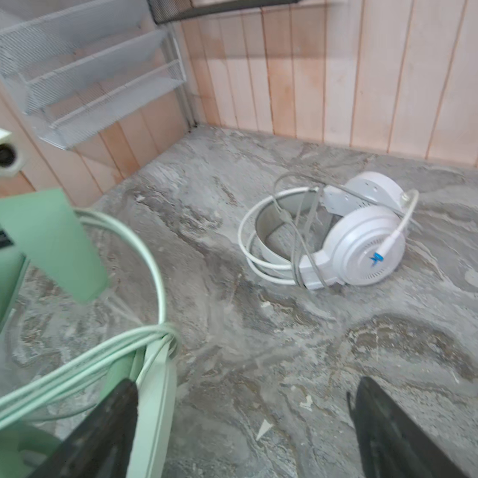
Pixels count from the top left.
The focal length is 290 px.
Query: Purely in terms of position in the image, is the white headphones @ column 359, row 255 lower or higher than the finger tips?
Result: higher
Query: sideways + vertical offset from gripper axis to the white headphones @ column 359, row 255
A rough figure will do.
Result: right 0.13 m, down 0.08 m
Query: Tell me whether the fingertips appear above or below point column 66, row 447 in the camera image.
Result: above
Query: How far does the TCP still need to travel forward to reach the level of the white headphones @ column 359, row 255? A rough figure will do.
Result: about 0.21 m
